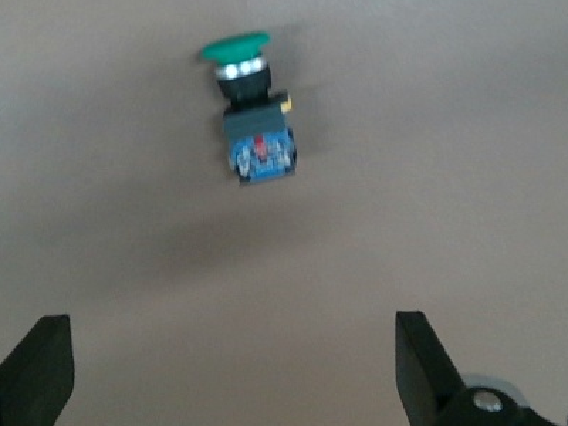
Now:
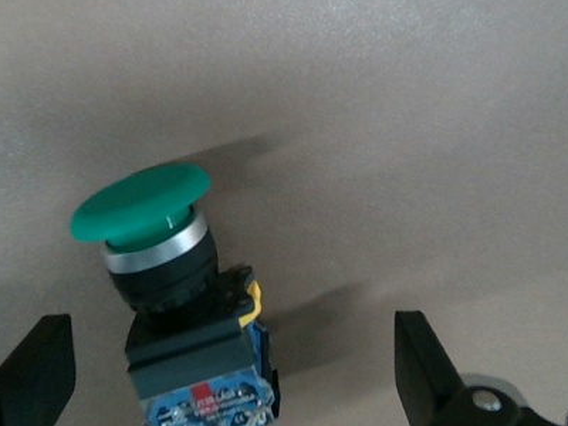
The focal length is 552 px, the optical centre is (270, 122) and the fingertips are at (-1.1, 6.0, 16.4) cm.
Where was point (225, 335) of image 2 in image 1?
[272, 112]
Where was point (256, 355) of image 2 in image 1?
[286, 128]
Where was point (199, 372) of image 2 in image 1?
[258, 129]
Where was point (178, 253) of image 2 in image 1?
[251, 70]
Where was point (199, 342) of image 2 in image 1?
[259, 115]
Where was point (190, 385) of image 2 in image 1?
[253, 135]
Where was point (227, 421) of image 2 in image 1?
[270, 160]
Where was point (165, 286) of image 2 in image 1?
[244, 86]
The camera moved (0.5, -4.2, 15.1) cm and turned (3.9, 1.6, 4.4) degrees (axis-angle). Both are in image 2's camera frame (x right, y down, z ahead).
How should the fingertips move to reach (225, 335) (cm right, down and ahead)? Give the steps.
In image 1: (272, 112)
Lens distortion: small
Without the rotation = (272, 112) rotated by (-3.9, -1.6, -4.4) degrees = (257, 150)
Shift in y = 150 - 335 = -185 px
Pixels from centre = 150 - 122 = 28 px
Depth = (focal length * move down - pixels from centre * move ahead) / shift = (552 * (-4.2) - 28 * 15.1) / (-185) = (-2318.4 - 422.8) / (-185) = -2741.2 / (-185) = 14.8 cm
Right of the camera = (x - centre x) * depth / focal length = (225 - 270) * 14.8 / 552 = -1.2 cm
Down from the camera = (y - centre y) * depth / focal length = (335 - 122) * 14.8 / 552 = 5.7 cm
From the fingertips = (right, down, depth) - fingertips = (-1.2, 5.7, 14.8) - (-1.1, 6.0, 16.4) = (-0.1, -0.3, -1.6) cm
Between the fingers? yes
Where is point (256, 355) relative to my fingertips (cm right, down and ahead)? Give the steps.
In image 1: (286, 128)
Lens distortion: small
Without the rotation = (286, 128) rotated by (-3.9, -1.6, -4.4) degrees = (272, 165)
Shift in y = 165 - 355 = -190 px
Pixels from centre = 165 - 122 = 43 px
Depth = (focal length * move down - pixels from centre * move ahead) / shift = (552 * (-4.2) - 43 * 15.1) / (-190) = (-2318.4 - 649.3) / (-190) = -2967.7 / (-190) = 15.6 cm
Right of the camera = (x - centre x) * depth / focal length = (256 - 270) * 15.6 / 552 = -0.4 cm
Down from the camera = (y - centre y) * depth / focal length = (355 - 122) * 15.6 / 552 = 6.6 cm
From the fingertips = (right, down, depth) - fingertips = (-0.4, 6.6, 15.6) - (-1.1, 6.0, 16.4) = (0.7, 0.6, -0.8) cm
Between the fingers? yes
